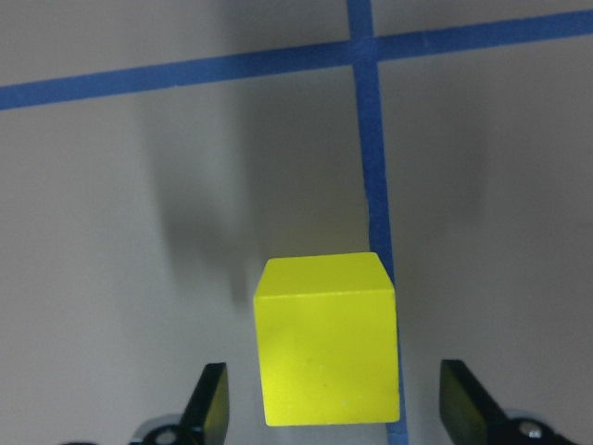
> Depth to the block, please. Reply in plain English.
The depth of the block is 0.150 meters.
> Set the gripper width for the block: how wide is it? Reply in plain English.
To grasp the block, the gripper must open about 0.049 meters.
